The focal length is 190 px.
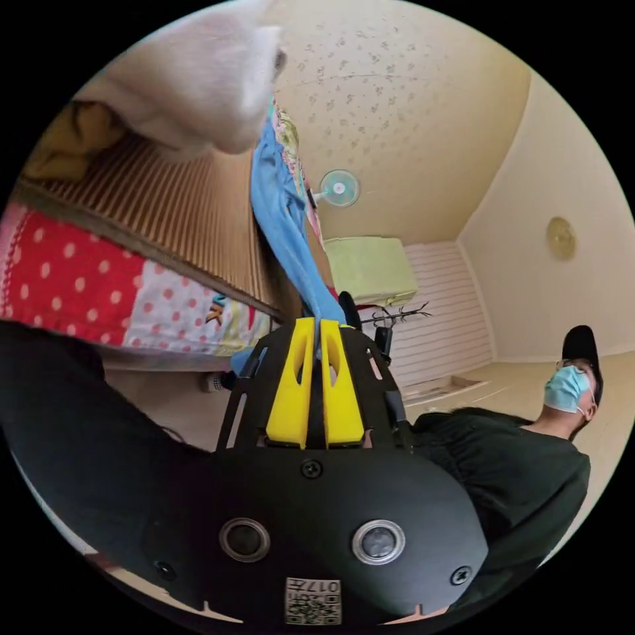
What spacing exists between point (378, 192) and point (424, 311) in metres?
2.058

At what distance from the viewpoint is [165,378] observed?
0.703 metres

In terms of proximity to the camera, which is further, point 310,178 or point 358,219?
point 358,219

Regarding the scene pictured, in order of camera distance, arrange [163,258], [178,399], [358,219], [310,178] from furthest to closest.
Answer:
[358,219], [310,178], [178,399], [163,258]

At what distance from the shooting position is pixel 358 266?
2777 mm

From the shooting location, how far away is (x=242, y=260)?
0.976 feet

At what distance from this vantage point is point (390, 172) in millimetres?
1647

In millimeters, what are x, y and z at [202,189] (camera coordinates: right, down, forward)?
(-174, -197, 198)

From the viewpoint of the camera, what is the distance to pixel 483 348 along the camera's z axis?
8.913ft

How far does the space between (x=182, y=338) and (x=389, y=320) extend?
122.21 inches

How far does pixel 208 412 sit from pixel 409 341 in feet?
9.815

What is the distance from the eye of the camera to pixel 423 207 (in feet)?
7.234

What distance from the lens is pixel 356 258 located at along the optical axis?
2.786 m

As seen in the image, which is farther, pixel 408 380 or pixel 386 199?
pixel 408 380

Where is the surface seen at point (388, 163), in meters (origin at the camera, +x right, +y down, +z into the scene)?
(0.728, -1.745, 1.518)

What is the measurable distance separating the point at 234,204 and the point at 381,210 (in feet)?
8.543

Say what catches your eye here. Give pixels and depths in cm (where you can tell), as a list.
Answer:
- white cloth (198, 79)
- green cabinet (370, 268): 276.8 cm

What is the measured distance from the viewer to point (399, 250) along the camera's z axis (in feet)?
9.208
